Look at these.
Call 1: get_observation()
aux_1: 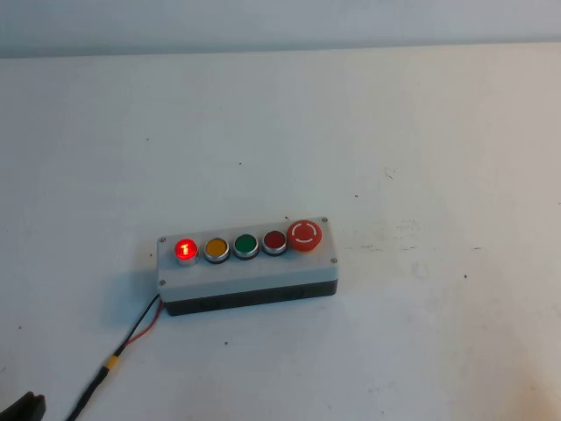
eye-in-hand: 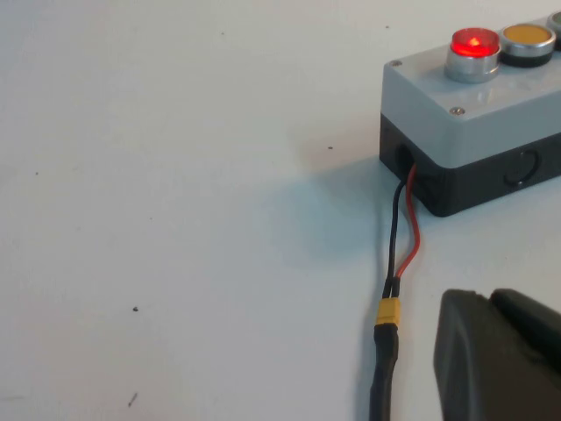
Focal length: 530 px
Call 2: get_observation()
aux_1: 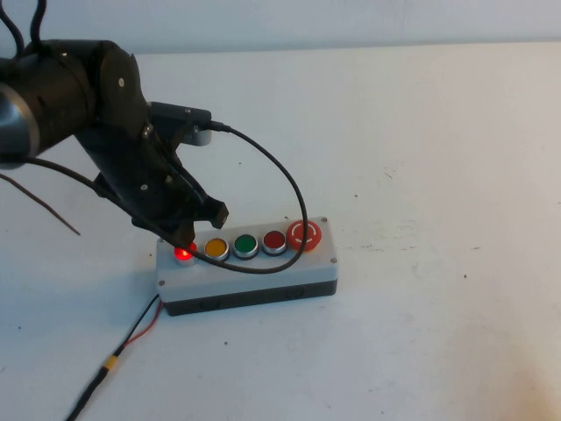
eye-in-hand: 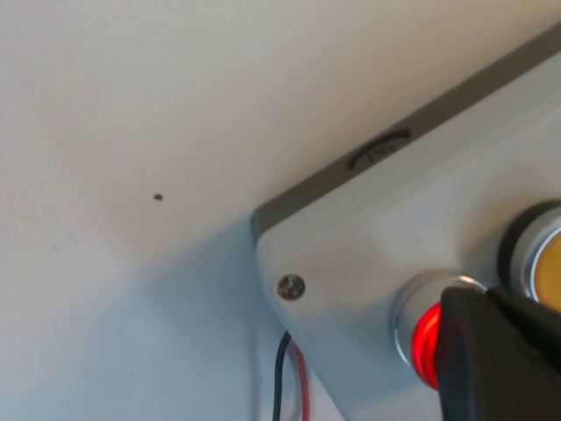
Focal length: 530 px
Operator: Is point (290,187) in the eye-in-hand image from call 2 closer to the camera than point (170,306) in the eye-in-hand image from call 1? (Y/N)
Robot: Y.
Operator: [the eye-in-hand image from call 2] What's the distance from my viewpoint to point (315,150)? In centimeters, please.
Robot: 21.0
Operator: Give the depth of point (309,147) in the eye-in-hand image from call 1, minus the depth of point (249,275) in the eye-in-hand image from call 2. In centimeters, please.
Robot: 15.8
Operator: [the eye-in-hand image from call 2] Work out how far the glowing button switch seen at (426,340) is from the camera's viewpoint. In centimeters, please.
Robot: 14.0
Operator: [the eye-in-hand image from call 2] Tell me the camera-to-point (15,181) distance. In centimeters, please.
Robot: 20.0
